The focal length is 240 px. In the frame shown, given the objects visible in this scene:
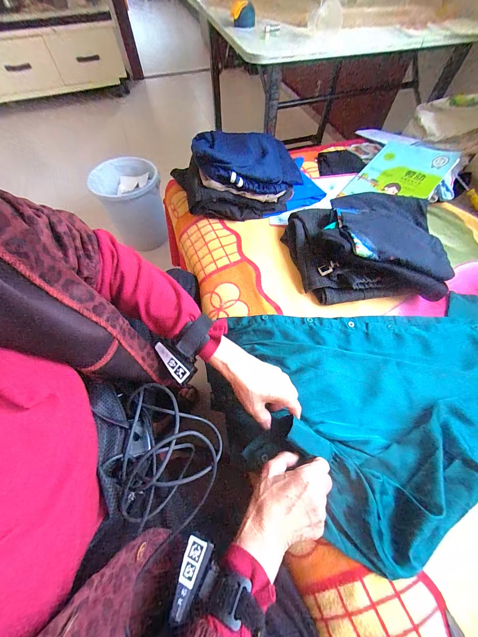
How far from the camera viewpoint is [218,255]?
57.5 cm

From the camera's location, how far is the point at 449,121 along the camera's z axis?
71.1cm

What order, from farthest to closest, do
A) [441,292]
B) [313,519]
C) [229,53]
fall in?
[229,53] → [441,292] → [313,519]

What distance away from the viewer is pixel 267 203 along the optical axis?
0.624 metres

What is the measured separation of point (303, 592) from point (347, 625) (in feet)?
0.183

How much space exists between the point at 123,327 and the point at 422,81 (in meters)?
1.234

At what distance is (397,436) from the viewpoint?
1.208ft

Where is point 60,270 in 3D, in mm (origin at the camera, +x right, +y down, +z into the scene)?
(-165, -45, 225)

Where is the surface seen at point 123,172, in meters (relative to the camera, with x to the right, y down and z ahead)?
(-0.505, -0.637, 1.069)

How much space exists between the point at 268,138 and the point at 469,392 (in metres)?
0.728

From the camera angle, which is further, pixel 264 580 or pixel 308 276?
pixel 308 276

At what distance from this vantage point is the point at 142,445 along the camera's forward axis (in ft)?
1.070

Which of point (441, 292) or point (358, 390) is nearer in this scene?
point (358, 390)

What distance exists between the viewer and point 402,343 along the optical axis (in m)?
0.458

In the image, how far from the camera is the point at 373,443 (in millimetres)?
366

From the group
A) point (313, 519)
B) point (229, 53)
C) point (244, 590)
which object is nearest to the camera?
point (244, 590)

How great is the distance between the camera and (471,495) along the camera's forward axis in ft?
1.092

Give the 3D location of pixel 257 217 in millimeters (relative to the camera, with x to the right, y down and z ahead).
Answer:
(48, -262, 633)

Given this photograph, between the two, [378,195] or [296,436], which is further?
[378,195]

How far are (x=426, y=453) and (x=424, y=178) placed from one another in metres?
0.658

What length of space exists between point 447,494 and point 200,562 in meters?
0.337

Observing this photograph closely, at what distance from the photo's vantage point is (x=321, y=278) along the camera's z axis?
501 mm

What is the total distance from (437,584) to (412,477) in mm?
118
